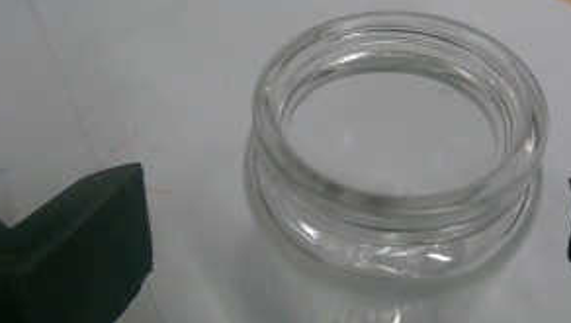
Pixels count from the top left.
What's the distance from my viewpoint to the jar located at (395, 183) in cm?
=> Roughly 19.6 cm
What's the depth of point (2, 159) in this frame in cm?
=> Roughly 23.6 cm
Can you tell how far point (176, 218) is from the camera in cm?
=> Roughly 19.9 cm
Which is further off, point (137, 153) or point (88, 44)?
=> Point (88, 44)
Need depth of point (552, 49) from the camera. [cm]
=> Roughly 24.1 cm
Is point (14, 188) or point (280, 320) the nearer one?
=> Point (280, 320)
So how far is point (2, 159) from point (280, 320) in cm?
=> Roughly 17.5 cm
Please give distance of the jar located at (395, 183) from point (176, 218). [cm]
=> Roughly 10.2 cm
